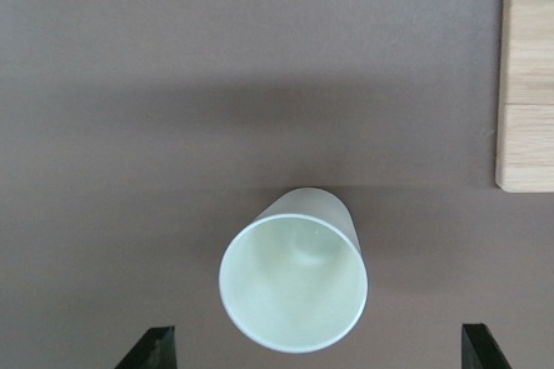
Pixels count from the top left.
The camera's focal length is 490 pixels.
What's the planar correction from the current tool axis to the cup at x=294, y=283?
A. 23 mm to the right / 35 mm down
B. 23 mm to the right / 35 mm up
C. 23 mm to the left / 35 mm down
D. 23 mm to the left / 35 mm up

C

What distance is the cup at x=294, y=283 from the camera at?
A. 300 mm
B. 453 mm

A

